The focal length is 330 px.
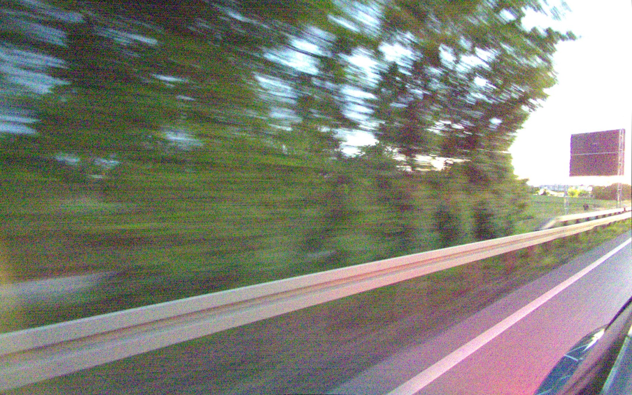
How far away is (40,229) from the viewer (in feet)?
12.7

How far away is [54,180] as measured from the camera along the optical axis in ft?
13.6

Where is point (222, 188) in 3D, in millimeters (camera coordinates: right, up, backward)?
(-1468, 89, -5363)

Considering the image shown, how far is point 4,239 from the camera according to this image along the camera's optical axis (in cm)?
363

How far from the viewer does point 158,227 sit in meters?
4.27

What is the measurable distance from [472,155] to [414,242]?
22.5ft

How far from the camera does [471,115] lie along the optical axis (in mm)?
13721

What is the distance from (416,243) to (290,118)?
4494 millimetres

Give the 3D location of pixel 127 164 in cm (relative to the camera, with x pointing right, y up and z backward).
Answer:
(-228, 36, -406)

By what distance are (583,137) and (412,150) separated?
1045 inches

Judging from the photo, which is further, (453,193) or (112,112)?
(453,193)

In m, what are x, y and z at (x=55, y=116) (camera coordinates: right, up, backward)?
(-2.97, 0.87, -3.78)

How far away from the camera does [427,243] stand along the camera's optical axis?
389 inches

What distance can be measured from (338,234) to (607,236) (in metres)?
12.9

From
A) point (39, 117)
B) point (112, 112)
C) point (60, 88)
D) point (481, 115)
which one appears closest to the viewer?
point (39, 117)

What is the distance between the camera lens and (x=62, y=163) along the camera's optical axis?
156 inches

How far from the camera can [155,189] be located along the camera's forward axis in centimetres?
420

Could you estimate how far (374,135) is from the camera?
9835 millimetres

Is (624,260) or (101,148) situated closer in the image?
(101,148)

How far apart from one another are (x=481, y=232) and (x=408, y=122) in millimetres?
6652

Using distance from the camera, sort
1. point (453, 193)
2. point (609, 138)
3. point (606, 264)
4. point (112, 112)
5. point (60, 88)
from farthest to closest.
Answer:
1. point (609, 138)
2. point (453, 193)
3. point (606, 264)
4. point (60, 88)
5. point (112, 112)

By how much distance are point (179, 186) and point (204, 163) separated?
489 mm
